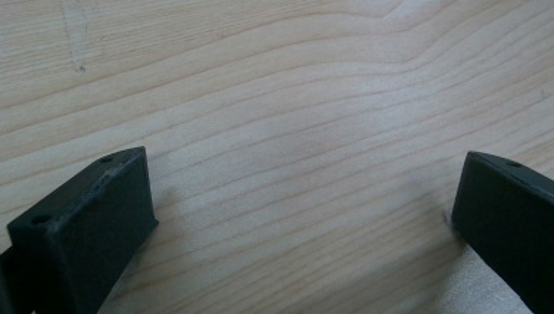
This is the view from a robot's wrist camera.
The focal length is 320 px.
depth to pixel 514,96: 4.7 inches
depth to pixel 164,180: 4.0 inches
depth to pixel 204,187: 4.0 inches
